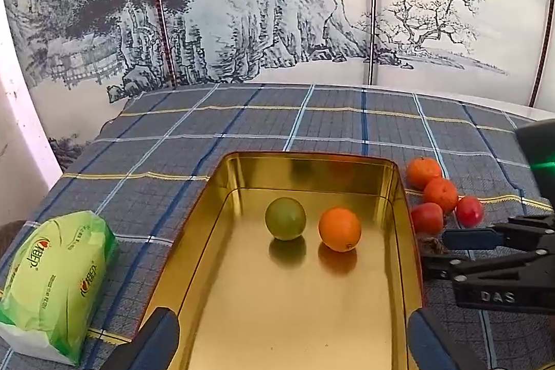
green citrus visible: 1
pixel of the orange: (339, 229)
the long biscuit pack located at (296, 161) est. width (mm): Not in the image
